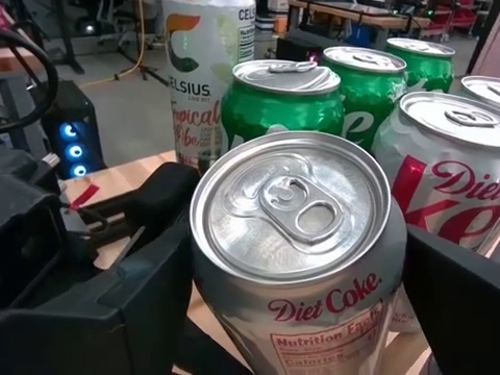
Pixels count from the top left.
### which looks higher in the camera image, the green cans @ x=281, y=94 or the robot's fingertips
In the camera image, the green cans @ x=281, y=94 appears higher than the robot's fingertips.

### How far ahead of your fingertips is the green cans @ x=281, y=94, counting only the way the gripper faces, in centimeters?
6.2 cm in the pointing direction.

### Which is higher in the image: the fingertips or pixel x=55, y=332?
The fingertips are higher in the image.

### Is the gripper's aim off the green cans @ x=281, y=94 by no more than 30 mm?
No.

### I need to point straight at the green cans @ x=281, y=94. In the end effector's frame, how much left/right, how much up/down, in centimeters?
Go 0.7 cm to the left and 4.0 cm up.

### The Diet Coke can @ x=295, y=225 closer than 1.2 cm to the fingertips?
No.

